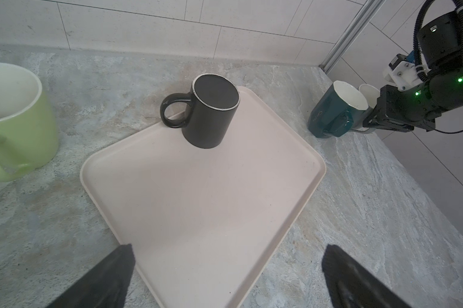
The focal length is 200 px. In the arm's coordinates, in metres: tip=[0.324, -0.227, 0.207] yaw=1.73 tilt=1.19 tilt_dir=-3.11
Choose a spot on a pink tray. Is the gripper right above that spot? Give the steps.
Pink tray: at (204, 209)
Where the gripper would land: (174, 298)
Gap right in the picture ~ 0.028 m
Gap up in the picture ~ 0.102 m
Picture right, in the arm's axes = (cos(yaw), sin(yaw)) = (cos(1.73), sin(1.73)) = (-0.159, 0.987)
Picture up, in the arm's axes = (-sin(yaw), cos(yaw)) = (-0.987, -0.159)
Move = gap right * picture right + gap up * picture up = 0.028 * (-0.159, 0.987) + 0.102 * (-0.987, -0.159) = (-0.105, 0.011) m
Target = tip + move = (0.324, -0.227) + (-0.105, 0.011) = (0.219, -0.216) m
Distance to move = sqrt((-0.105)**2 + 0.011**2) = 0.106 m
Lined up (within 0.02 m)? 0.106 >= 0.02, so no
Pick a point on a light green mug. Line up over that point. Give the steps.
Light green mug: at (13, 139)
Where the gripper would land: (174, 298)
Gap right in the picture ~ -0.189 m
Gap up in the picture ~ 0.114 m
Picture right, in the arm's axes = (cos(yaw), sin(yaw)) = (cos(1.73), sin(1.73)) = (-0.159, 0.987)
Picture up, in the arm's axes = (-sin(yaw), cos(yaw)) = (-0.987, -0.159)
Move = gap right * picture right + gap up * picture up = -0.189 * (-0.159, 0.987) + 0.114 * (-0.987, -0.159) = (-0.082, -0.205) m
Target = tip + move = (0.324, -0.227) + (-0.082, -0.205) = (0.242, -0.432) m
Distance to move = sqrt((-0.082)**2 + (-0.205)**2) = 0.221 m
Lined up to begin with (within 0.02 m)? 0.221 >= 0.02, so no
